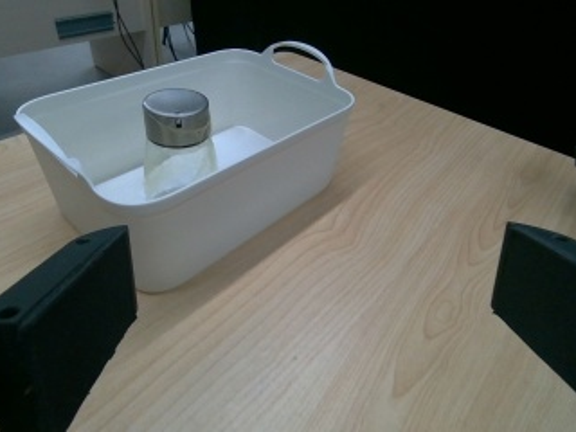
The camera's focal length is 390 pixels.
* **true width of the lid:** 5 cm
* **the jar camera range:** 30 cm
* **the lid near <175, 107> to the jar near <180, 153> dist:** 4 cm
